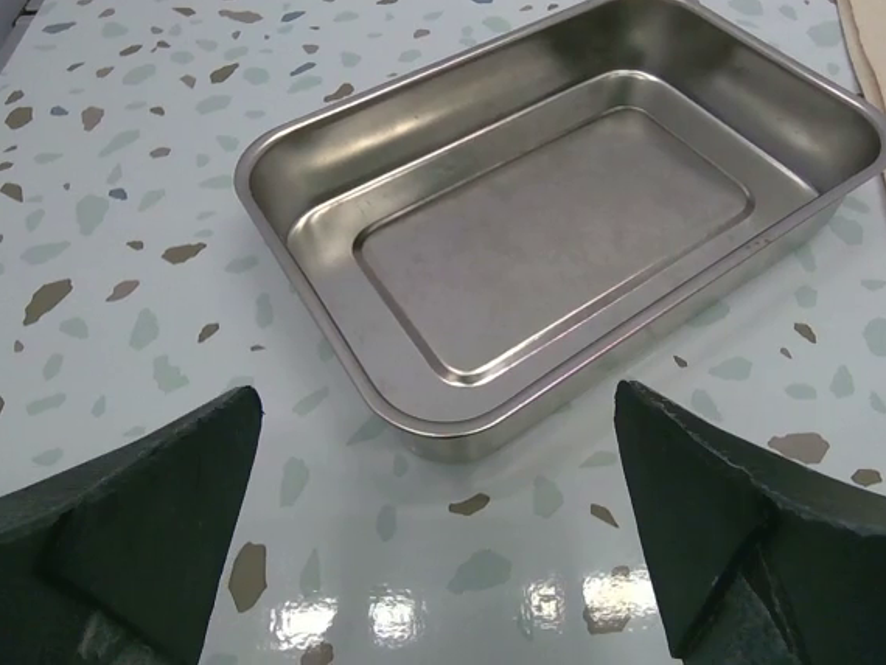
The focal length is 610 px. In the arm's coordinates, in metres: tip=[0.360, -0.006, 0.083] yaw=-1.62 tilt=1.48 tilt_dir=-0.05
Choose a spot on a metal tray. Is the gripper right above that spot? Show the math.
Metal tray: at (510, 215)
Spot straight below the gripper: (449, 448)
Error right in the picture ~ 0.024 m
Error up in the picture ~ 0.128 m
Picture right, in the arm's axes = (cos(yaw), sin(yaw)) = (cos(-1.62), sin(-1.62)) = (-0.049, -0.999)
Picture up, in the arm's axes = (-sin(yaw), cos(yaw)) = (0.999, -0.049)
Move = error right * picture right + error up * picture up = 0.024 * (-0.049, -0.999) + 0.128 * (0.999, -0.049) = (0.127, -0.030) m
Goal = tip + move = (0.360, -0.006) + (0.127, -0.030) = (0.487, -0.036) m
Length of the move = sqrt(0.127**2 + (-0.030)**2) = 0.130 m
Lined up (within 0.02 m)? 0.130 >= 0.02, so no
